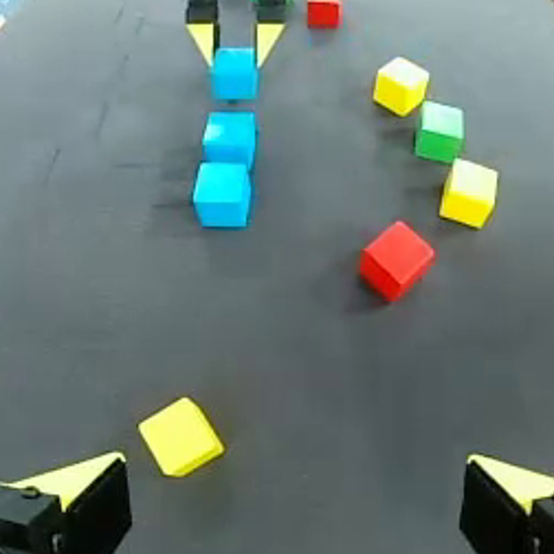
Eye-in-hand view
### How wide does the hand have to open to take the blue cube seen at (220, 185) in meters? Answer in JSON.
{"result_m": 0.035}

